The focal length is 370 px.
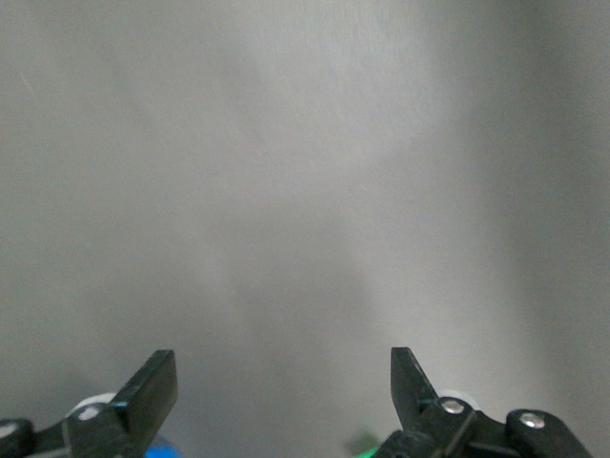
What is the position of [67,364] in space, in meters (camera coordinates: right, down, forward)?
(-0.270, 0.147, 0.411)

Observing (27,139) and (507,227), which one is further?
(27,139)

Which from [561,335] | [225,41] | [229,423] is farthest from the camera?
[229,423]

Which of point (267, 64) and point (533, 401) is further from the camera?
point (533, 401)

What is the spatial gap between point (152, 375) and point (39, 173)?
0.341 m

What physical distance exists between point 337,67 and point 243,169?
4.96 inches

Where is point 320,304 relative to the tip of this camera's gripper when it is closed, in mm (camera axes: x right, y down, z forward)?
(23, 10, 208)

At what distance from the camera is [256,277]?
1.221ft

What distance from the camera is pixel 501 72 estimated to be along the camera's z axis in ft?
1.038

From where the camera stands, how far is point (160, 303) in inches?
15.24

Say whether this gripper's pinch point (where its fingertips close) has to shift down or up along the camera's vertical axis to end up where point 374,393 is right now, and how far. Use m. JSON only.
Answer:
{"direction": "down", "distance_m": 0.107}

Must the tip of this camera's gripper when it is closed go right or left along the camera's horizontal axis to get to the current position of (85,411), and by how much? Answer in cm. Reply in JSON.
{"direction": "left", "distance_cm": 5.4}

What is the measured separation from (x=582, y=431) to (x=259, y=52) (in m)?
0.491

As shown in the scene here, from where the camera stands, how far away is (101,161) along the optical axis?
36.2cm

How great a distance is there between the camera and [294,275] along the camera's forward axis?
368mm

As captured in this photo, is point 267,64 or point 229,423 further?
point 229,423

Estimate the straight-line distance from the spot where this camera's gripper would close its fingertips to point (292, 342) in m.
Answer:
0.225

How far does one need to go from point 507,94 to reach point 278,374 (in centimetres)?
34.7

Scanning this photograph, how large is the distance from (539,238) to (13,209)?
0.523 m

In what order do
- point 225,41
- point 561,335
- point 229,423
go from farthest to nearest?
point 229,423, point 561,335, point 225,41

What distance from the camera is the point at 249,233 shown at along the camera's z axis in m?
0.364

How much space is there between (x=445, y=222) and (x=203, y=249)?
23.7cm

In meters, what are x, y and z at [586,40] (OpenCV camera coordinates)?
(0.232, -0.160, 0.306)

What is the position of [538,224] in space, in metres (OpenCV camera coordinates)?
(0.213, -0.008, 0.339)

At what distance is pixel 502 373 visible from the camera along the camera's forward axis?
371 mm

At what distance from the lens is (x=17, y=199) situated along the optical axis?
0.377 meters

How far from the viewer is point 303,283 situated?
36.9 cm
